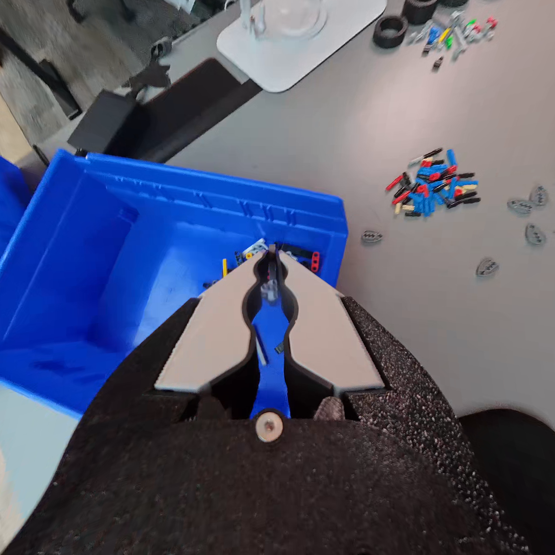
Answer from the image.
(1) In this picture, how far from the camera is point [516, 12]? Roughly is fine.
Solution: Its depth is about 31 centimeters.
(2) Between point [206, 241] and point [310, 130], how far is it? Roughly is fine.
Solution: The distance is about 21 centimeters.
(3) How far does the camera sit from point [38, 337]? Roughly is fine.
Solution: Depth: 25 centimeters.
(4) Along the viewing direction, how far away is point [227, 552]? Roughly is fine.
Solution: 4 centimeters from the camera.
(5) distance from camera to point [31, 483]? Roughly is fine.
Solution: Somewhere near 26 centimeters.
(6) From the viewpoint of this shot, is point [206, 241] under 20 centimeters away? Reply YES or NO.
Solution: NO
